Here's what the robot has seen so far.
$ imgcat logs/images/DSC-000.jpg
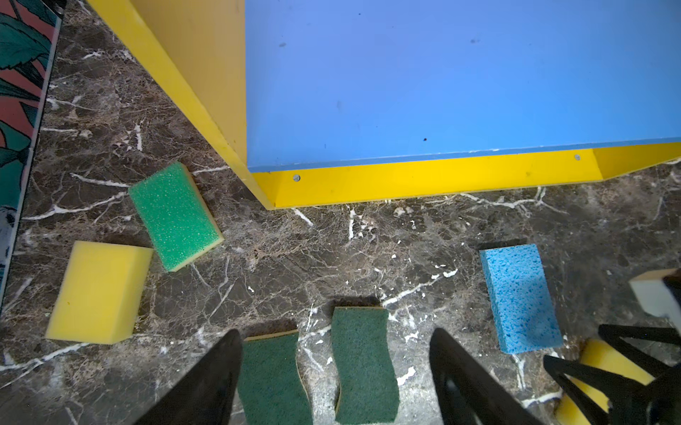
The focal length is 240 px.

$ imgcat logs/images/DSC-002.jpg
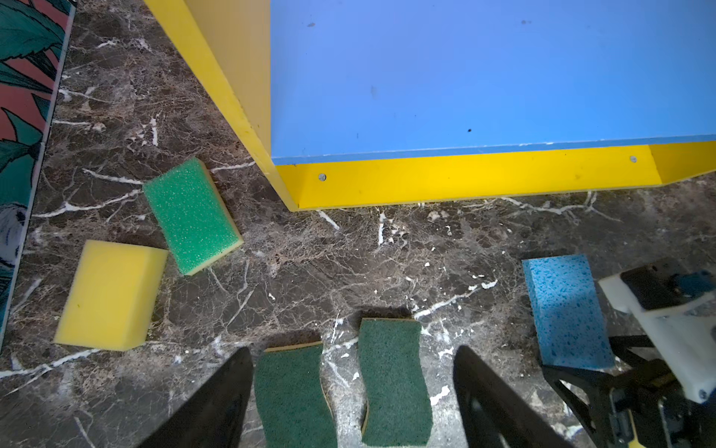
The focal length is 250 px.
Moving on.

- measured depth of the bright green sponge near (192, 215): 29.2 cm.
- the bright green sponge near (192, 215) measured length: 11.7 cm.
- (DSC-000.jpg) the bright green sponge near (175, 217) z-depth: 29.9 cm.
